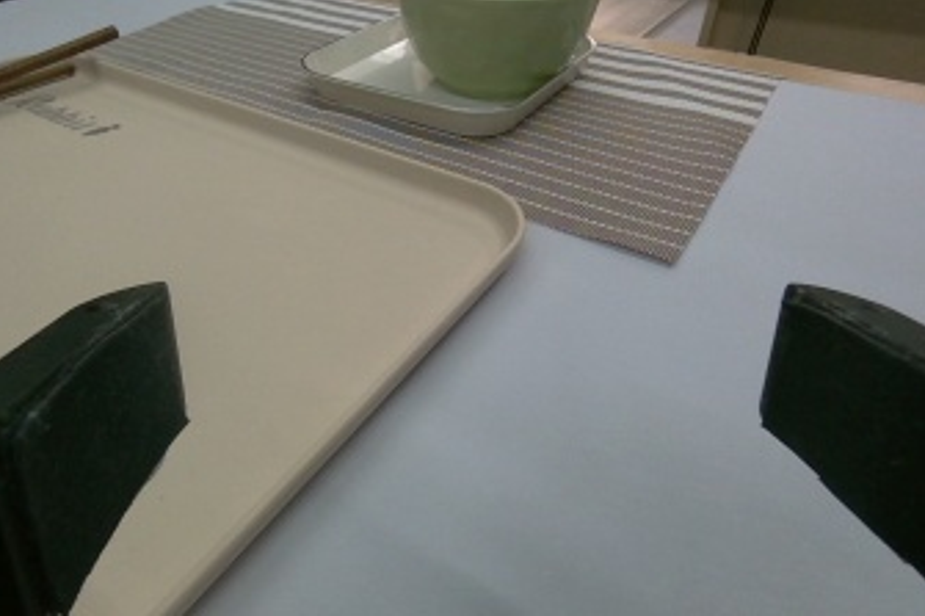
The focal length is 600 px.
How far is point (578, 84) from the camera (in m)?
0.38
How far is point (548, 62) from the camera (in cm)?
33.5
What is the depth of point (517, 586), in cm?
14.6
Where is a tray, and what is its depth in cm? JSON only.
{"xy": [109, 183], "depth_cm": 29.0}
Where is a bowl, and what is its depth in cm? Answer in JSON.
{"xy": [492, 42], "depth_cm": 31.8}
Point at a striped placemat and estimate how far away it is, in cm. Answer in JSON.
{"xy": [611, 167], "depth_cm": 30.0}
